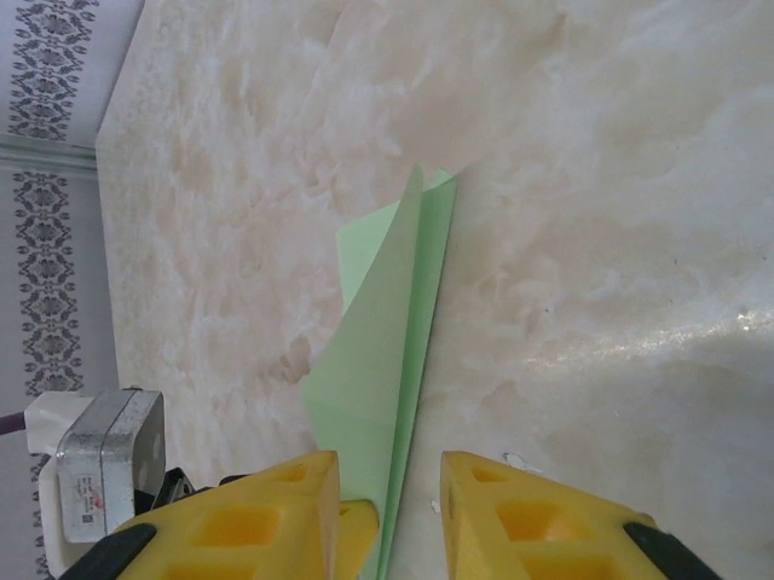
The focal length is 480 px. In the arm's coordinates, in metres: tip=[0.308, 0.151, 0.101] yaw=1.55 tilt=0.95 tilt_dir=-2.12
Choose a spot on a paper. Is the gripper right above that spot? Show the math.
Paper: pixel (377, 271)
Spot straight below the gripper: (608, 399)
Gap right in the picture ≈ -0.087 m
Gap up in the picture ≈ 0.042 m
Picture right, in the arm's axes = (cos(yaw), sin(yaw)) = (cos(1.55), sin(1.55)) = (0.021, 1.000)
Picture up, in the arm's axes = (-sin(yaw), cos(yaw)) = (-1.000, 0.021)
Move = gap right × picture right + gap up × picture up = -0.087 × (0.021, 1.000) + 0.042 × (-1.000, 0.021) = (-0.044, -0.086) m
Target = tip + move = (0.308, 0.151) + (-0.044, -0.086) = (0.264, 0.065) m
Length of the move = √((-0.044)² + (-0.086)²) = 0.097 m
Lined up (within 0.02 m)? 0.097 ≥ 0.02, so no
